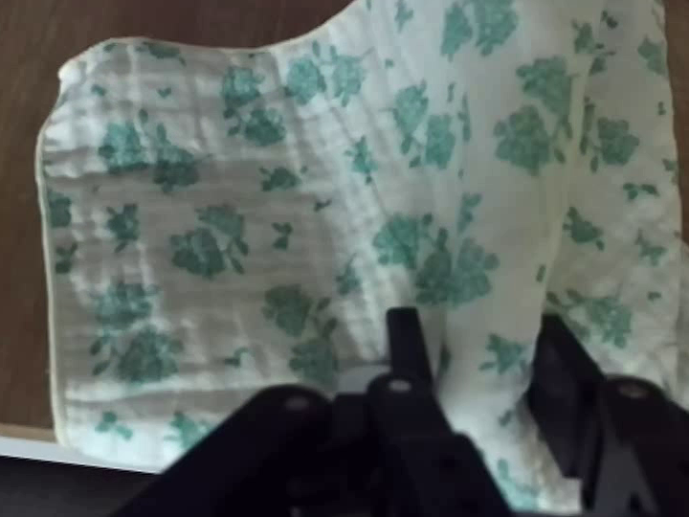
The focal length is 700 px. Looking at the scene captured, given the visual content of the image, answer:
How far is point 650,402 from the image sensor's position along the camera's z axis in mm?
123

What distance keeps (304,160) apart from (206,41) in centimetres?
5.1

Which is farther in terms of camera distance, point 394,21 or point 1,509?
point 1,509

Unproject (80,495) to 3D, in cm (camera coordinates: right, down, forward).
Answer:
(-21.4, 19.3, 56.7)

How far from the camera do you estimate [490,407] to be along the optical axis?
156mm

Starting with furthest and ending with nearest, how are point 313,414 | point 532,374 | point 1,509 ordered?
point 1,509, point 532,374, point 313,414

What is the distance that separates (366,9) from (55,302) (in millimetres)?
122

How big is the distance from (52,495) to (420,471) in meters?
0.553

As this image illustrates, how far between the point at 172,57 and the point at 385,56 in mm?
61

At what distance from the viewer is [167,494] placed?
0.096 metres

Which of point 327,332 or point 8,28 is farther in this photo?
point 8,28

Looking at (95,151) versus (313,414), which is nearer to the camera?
(313,414)

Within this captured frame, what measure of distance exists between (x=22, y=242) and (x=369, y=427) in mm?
102

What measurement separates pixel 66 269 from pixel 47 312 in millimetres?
11

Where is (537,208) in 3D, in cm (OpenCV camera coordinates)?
(4.5, -1.2, 16.3)

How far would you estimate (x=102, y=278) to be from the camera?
0.169 meters

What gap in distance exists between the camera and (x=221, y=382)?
16.3cm

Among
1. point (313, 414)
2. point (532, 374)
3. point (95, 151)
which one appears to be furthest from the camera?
point (95, 151)

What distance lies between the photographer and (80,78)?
19.3 cm

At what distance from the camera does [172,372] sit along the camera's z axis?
0.162 metres

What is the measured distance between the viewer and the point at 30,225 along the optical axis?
173mm

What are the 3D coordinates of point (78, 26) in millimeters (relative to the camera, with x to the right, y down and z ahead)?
(-77, -68, 207)

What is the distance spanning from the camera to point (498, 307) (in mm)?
161
